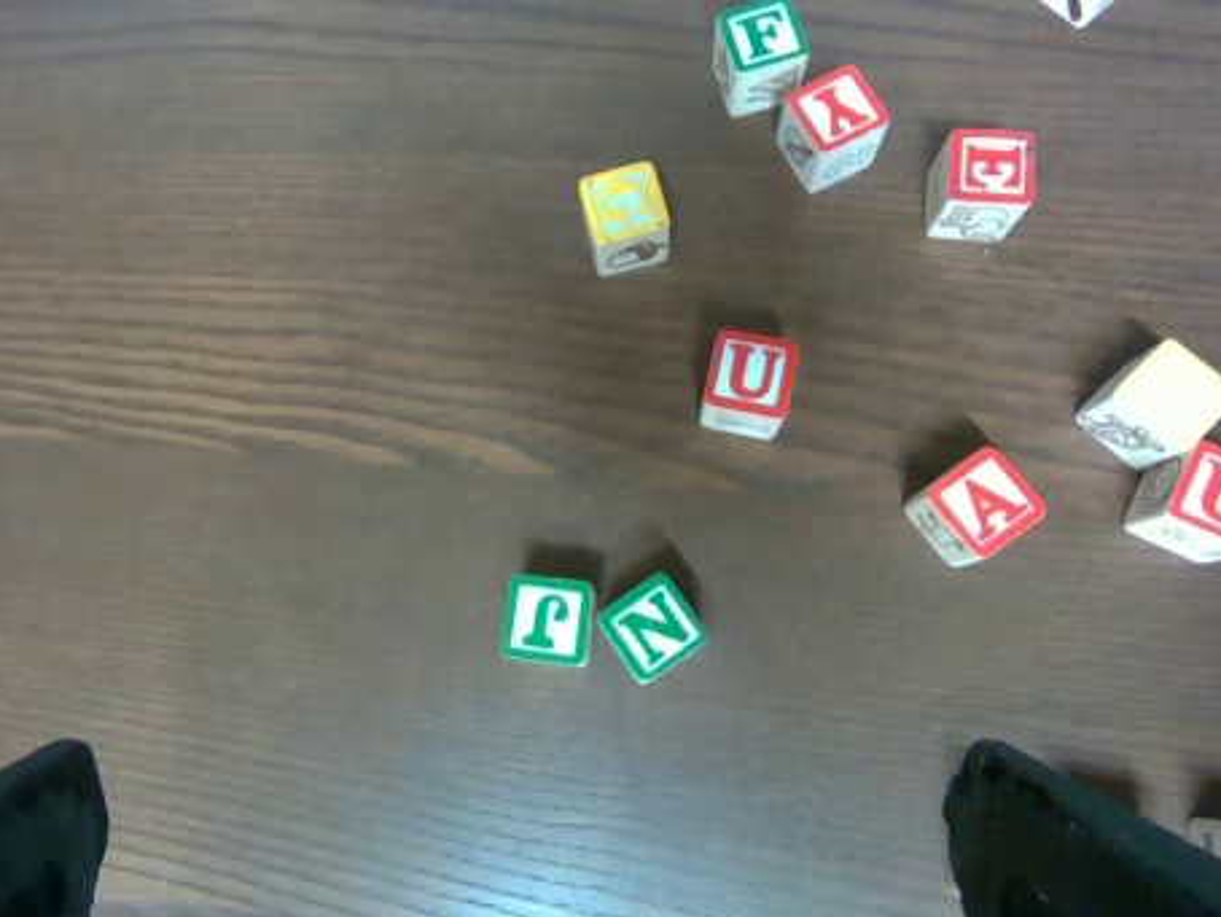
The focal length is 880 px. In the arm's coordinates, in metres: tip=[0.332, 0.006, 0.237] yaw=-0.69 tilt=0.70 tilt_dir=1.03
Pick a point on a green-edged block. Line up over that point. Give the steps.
Green-edged block: pixel (652, 627)
Spot straight below the gripper: (593, 723)
Error right in the picture ≈ 0.022 m
Error up in the picture ≈ 0.034 m
Picture right, in the arm's axes = (cos(yaw), sin(yaw)) = (cos(-0.69), sin(-0.69)) = (0.771, -0.637)
Picture up, in the arm's axes = (-sin(yaw), cos(yaw)) = (0.637, 0.771)
Move = error right × picture right + error up × picture up = 0.022 × (0.771, -0.637) + 0.034 × (0.637, 0.771) = (0.039, 0.012) m
Target = tip + move = (0.332, 0.006) + (0.039, 0.012) = (0.371, 0.018) m
Distance to move = √(0.039² + 0.012²) = 0.041 m
Already lined up (within 0.02 m)? 0.041 ≥ 0.02, so no
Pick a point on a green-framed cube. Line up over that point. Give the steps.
Green-framed cube: pixel (765, 65)
Spot straight below the gripper: (593, 723)
Error right in the picture ≈ 0.073 m
Error up in the picture ≈ 0.256 m
Picture right, in the arm's axes = (cos(yaw), sin(yaw)) = (cos(-0.69), sin(-0.69)) = (0.771, -0.637)
Picture up, in the arm's axes = (-sin(yaw), cos(yaw)) = (0.637, 0.771)
Move = error right × picture right + error up × picture up = 0.073 × (0.771, -0.637) + 0.256 × (0.637, 0.771) = (0.219, 0.151) m
Target = tip + move = (0.332, 0.006) + (0.219, 0.151) = (0.551, 0.157) m
Distance to move = √(0.219² + 0.151²) = 0.266 m
Already lined up (within 0.02 m)? 0.266 ≥ 0.02, so no
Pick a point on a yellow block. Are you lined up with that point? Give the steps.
Yellow block: pixel (622, 192)
Spot straight below the gripper: (593, 723)
Error right in the picture ≈ 0.015 m
Error up in the picture ≈ 0.203 m
Picture right, in the arm's axes = (cos(yaw), sin(yaw)) = (cos(-0.69), sin(-0.69)) = (0.771, -0.637)
Picture up, in the arm's axes = (-sin(yaw), cos(yaw)) = (0.637, 0.771)
Move = error right × picture right + error up × picture up = 0.015 × (0.771, -0.637) + 0.203 × (0.637, 0.771) = (0.141, 0.147) m
Target = tip + move = (0.332, 0.006) + (0.141, 0.147) = (0.473, 0.153) m
Distance to move = √(0.141² + 0.147²) = 0.204 m
Lined up (within 0.02 m)? 0.204 ≥ 0.02, so no
